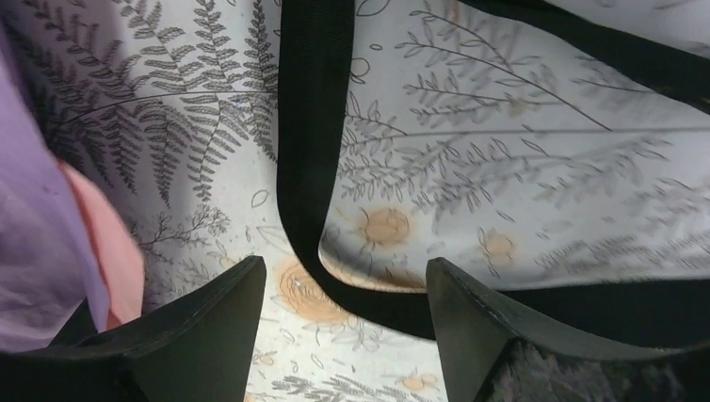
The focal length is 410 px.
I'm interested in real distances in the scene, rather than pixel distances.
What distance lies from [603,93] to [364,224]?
9.3cm

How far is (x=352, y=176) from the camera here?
0.16 meters

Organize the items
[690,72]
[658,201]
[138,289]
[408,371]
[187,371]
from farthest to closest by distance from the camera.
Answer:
1. [408,371]
2. [138,289]
3. [658,201]
4. [690,72]
5. [187,371]

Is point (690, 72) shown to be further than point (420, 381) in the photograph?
No

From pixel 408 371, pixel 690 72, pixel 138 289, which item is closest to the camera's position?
pixel 690 72

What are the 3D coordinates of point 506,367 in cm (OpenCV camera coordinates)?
(2.8, 3.1, 7.6)

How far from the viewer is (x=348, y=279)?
0.615ft

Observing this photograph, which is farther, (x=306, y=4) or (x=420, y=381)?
(x=420, y=381)

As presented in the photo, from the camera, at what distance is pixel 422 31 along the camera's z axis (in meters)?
0.12

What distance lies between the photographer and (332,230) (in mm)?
174

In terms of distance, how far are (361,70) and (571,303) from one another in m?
0.12

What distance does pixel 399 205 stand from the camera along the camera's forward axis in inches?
6.25

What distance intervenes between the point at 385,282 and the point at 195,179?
0.315ft

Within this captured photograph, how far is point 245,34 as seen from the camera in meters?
0.14

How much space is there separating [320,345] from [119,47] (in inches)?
6.66

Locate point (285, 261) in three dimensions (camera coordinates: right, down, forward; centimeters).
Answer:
(-3.3, 2.9, 19.1)

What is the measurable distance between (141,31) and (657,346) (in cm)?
22.3

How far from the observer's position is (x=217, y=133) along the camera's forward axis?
16.1 cm

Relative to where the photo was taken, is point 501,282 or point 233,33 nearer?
point 233,33

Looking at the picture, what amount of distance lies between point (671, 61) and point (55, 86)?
219mm

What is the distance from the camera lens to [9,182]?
0.573 feet

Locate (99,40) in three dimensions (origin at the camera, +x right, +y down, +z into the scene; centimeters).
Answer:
(-9.6, -6.0, 15.1)

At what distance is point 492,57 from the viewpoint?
122 mm
